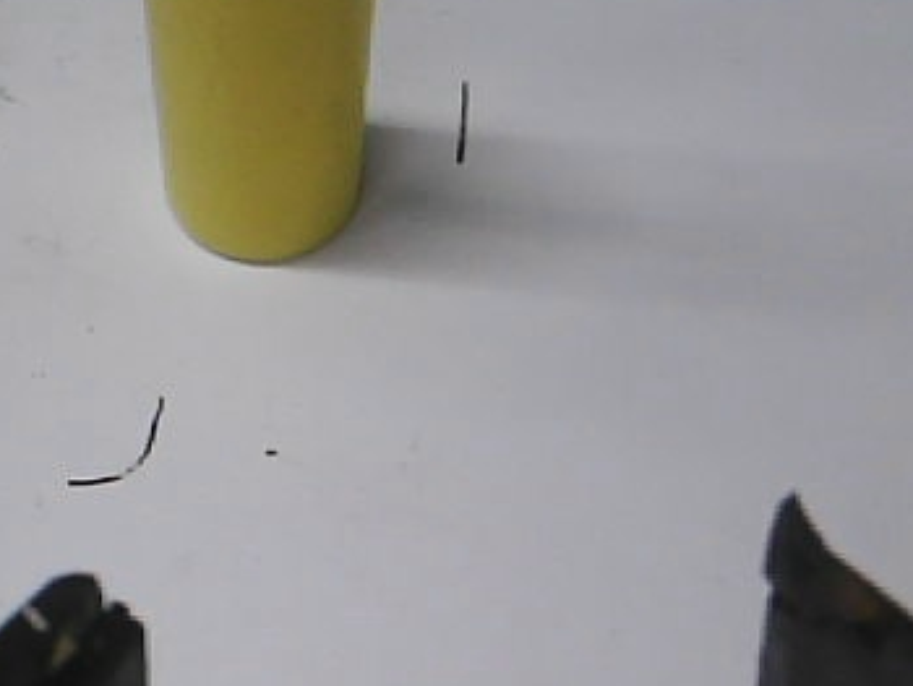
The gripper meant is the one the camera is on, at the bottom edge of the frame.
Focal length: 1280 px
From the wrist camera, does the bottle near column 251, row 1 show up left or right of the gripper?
Left, that's it.
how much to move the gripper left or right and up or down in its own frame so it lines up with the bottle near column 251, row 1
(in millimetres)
It's 45 mm left and 31 mm up in the gripper's frame.
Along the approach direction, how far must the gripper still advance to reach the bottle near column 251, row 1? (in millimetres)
Approx. 217 mm.
